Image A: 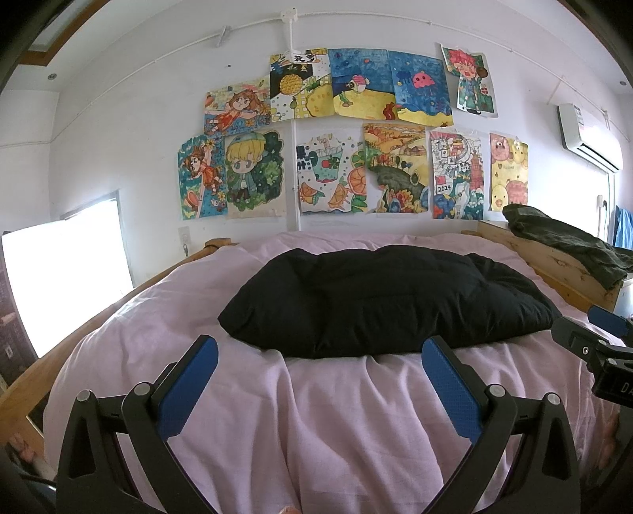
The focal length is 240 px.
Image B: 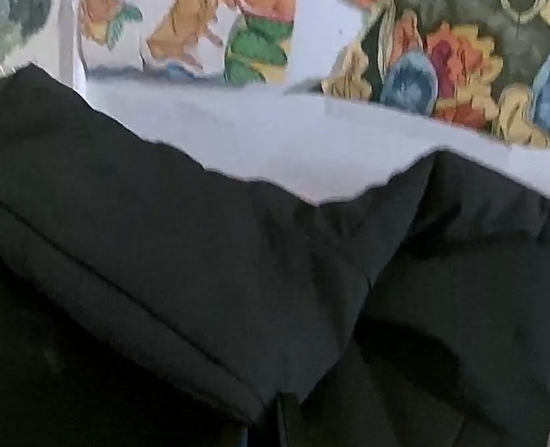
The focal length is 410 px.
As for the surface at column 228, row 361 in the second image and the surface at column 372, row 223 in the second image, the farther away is the surface at column 372, row 223 in the second image.
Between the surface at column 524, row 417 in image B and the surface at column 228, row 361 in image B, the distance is 14.6 centimeters.
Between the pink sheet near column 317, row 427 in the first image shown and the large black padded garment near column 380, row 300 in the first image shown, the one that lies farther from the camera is the large black padded garment.
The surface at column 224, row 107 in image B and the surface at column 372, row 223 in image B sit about 26.4 centimeters from each other.
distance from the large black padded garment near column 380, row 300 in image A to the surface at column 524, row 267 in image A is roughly 52.9 centimeters
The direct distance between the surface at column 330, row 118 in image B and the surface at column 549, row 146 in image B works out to 20.6 centimeters.
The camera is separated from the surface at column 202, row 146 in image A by 83.0 centimeters.
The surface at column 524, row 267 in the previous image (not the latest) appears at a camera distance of 47.6 centimeters.
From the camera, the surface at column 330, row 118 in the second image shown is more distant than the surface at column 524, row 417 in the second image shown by 22.6 centimeters.
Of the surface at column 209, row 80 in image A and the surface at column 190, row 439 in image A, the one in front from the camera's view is the surface at column 190, row 439 in image A.
